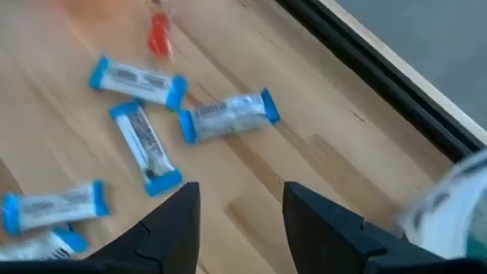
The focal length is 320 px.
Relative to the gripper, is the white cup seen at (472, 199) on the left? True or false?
false

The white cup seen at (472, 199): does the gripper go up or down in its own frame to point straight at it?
down

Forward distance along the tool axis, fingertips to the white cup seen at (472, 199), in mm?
50mm

